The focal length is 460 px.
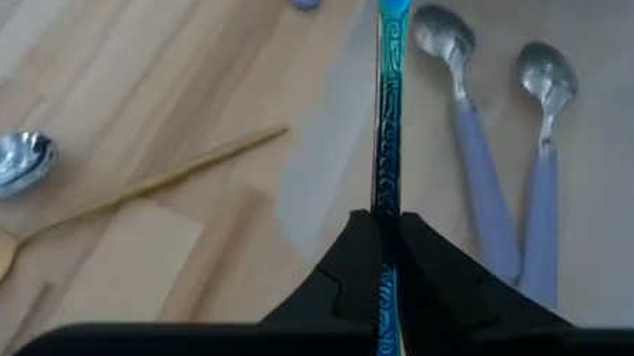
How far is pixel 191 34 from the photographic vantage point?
0.26 meters

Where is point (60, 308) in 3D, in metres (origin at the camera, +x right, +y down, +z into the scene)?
(-0.111, 0.057, 0.211)

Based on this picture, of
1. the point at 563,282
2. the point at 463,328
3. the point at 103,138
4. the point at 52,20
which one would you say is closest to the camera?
the point at 463,328

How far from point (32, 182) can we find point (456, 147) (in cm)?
21.1

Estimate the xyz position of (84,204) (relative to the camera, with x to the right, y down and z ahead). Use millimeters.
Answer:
(-110, 12, 228)

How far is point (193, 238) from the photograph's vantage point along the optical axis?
22.2 cm

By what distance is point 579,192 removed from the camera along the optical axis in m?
0.23

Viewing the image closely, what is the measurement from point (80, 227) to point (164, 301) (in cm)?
5.5

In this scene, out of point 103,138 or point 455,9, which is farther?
point 455,9

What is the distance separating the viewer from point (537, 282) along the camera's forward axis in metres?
0.21

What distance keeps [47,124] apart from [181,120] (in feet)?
0.22

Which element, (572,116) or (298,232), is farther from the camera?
(572,116)

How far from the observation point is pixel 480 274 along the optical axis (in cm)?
7.3

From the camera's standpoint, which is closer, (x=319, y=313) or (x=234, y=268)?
(x=319, y=313)

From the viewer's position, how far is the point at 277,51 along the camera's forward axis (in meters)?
0.26

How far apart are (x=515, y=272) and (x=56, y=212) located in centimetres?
21.7

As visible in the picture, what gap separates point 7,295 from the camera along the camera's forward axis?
213mm

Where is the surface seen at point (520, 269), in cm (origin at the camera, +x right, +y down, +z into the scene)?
(9.7, 4.4, 21.4)

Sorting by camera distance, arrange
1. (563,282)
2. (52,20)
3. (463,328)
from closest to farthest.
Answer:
(463,328) → (563,282) → (52,20)

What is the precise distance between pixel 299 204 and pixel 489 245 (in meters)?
0.09

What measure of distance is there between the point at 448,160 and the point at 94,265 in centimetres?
17.7

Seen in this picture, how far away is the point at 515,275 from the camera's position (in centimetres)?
21.0

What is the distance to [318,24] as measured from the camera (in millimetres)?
267
